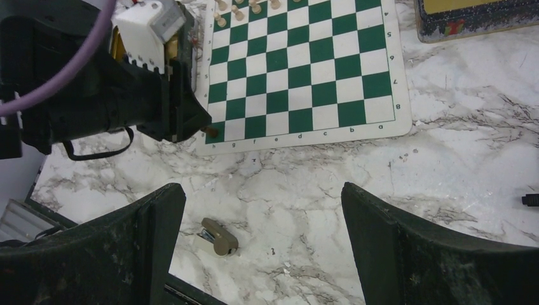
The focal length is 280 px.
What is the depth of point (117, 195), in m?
0.519
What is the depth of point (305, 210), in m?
0.383
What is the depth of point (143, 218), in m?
0.103
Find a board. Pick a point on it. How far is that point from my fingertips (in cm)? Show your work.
Where the fingertips would meet: pixel (261, 189), depth ≈ 14.9 cm
Board: pixel (304, 85), depth ≈ 42.7 cm
Forward = object depth - fingertip depth = 42.7 - 14.9 = 27.8 cm
Right of the fingertips ≈ 5.6 cm
Down from the fingertips ≈ -12.5 cm
Distance = √(forward² + right² + down²) = √(27.8² + 5.6² + (-12.5)²) = 31.0 cm
